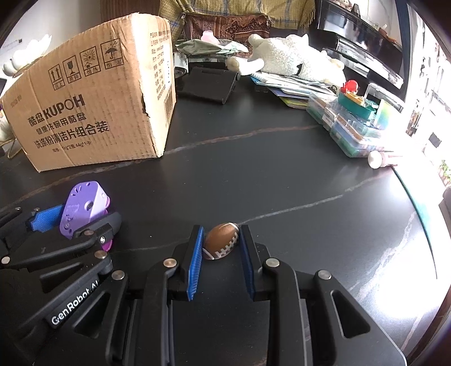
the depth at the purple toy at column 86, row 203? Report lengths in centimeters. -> 11.4 cm
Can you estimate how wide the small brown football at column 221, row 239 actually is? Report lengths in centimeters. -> 2.0 cm
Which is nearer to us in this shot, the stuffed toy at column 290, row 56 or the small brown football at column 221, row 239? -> the small brown football
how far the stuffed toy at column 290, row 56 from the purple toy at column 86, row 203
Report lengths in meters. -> 0.440 m
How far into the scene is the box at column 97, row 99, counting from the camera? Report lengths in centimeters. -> 11.2 cm
